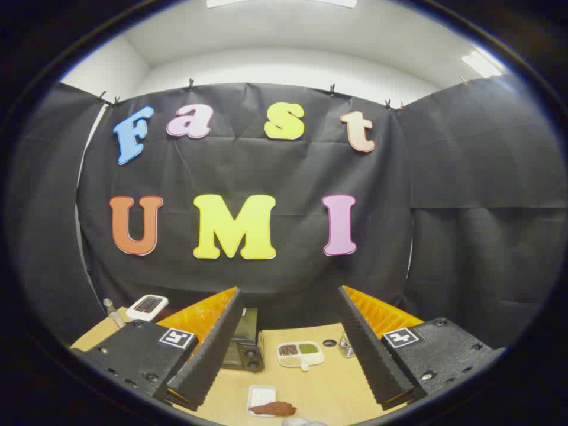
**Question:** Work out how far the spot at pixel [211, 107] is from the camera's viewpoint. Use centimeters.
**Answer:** 74.6 centimeters

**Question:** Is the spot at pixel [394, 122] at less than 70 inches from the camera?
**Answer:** yep

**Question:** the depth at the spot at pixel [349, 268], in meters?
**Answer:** 0.804 meters

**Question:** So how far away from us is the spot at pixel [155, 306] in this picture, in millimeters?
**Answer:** 523 millimeters

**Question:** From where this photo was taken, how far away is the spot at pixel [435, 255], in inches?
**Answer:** 25.5 inches

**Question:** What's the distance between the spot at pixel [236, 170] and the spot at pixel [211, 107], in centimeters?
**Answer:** 42.1 centimeters

